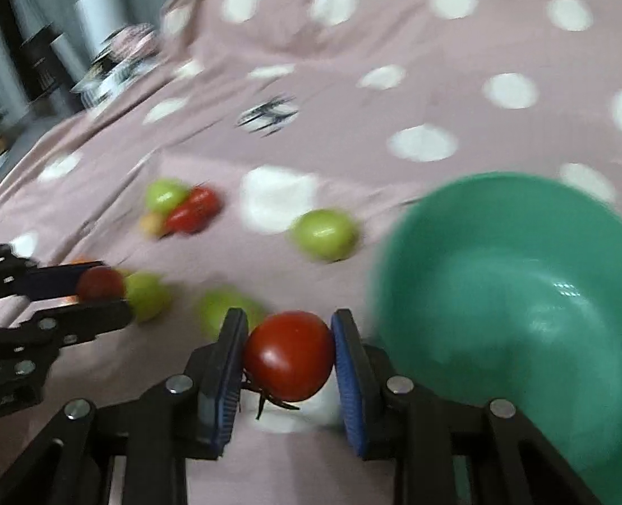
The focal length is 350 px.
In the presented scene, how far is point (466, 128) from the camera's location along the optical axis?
14.19 inches

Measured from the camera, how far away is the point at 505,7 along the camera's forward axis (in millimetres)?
367

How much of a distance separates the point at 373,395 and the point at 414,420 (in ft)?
0.042

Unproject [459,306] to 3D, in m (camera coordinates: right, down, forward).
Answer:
(0.098, 0.036, 0.211)

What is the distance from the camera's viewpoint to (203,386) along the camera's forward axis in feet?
0.256

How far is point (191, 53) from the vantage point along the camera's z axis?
0.582 meters

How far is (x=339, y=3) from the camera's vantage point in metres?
0.463

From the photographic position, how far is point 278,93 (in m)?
0.468

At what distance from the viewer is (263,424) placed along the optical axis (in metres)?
0.159

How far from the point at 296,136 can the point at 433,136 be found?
158 mm

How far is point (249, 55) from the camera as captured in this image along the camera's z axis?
56.4 centimetres

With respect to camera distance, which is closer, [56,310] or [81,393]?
[56,310]

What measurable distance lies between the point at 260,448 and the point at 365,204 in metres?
0.191

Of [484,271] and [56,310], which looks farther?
[484,271]

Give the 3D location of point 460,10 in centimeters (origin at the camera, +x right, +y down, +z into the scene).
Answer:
(24.0, -36.9, 40.0)

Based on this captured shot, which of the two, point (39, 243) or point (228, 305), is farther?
point (39, 243)

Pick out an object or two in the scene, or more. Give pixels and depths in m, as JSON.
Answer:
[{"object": "brighter red tomato", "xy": [289, 356], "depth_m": 0.101}, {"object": "green bowl", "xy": [538, 315], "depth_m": 0.200}]

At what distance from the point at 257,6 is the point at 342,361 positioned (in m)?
0.644
